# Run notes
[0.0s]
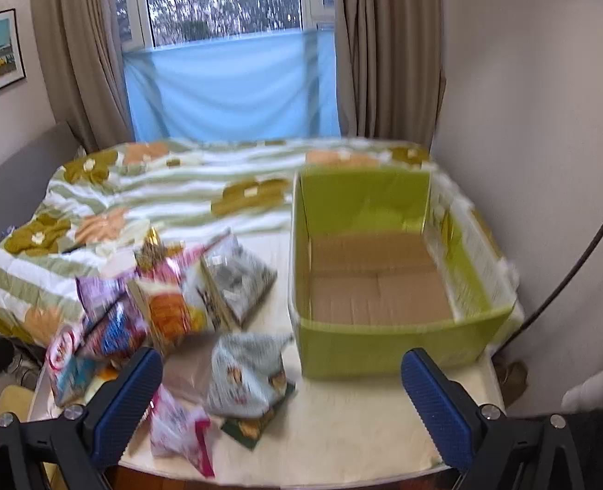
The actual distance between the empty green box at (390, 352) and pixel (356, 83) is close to 140 cm.
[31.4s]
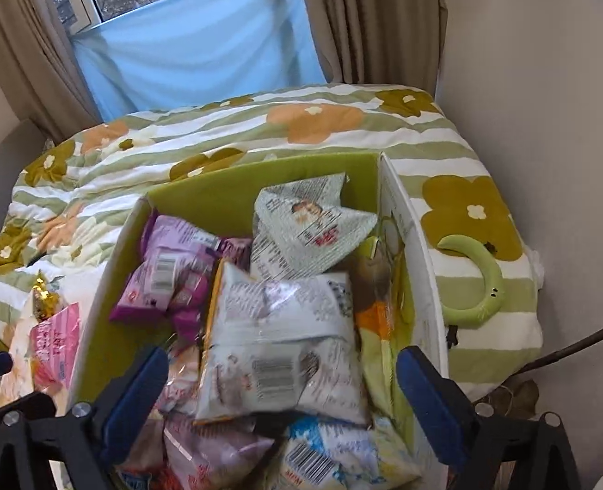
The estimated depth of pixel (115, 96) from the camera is 119 cm.
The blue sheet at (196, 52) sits 111 cm from the camera.
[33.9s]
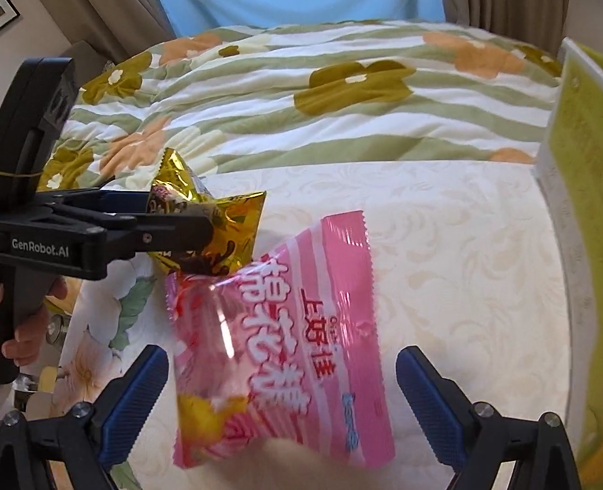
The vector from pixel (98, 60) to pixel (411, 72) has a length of 141 cm.
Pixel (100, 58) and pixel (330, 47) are 119 cm apart.
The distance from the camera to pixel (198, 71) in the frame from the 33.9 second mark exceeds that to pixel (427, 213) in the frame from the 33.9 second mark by 55 cm.
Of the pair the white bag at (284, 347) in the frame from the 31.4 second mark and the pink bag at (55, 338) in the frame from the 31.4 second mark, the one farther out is the pink bag.
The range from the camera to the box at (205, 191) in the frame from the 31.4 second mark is 27 cm.
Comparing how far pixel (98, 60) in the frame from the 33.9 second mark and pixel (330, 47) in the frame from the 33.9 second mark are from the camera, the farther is pixel (98, 60) in the frame from the 33.9 second mark.
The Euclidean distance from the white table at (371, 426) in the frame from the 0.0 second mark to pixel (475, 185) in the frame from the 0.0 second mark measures 116 cm.
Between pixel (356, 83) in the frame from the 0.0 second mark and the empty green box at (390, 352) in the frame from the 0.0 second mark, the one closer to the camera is the empty green box at (390, 352) in the frame from the 0.0 second mark.
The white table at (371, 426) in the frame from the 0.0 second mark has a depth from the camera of 28 cm.
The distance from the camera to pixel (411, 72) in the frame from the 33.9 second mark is 54 cm.
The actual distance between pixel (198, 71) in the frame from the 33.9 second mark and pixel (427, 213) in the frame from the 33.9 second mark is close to 86 cm.
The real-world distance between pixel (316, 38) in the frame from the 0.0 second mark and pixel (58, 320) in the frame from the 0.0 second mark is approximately 174 cm.
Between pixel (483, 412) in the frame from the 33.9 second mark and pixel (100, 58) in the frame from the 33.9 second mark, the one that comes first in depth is pixel (483, 412) in the frame from the 33.9 second mark.
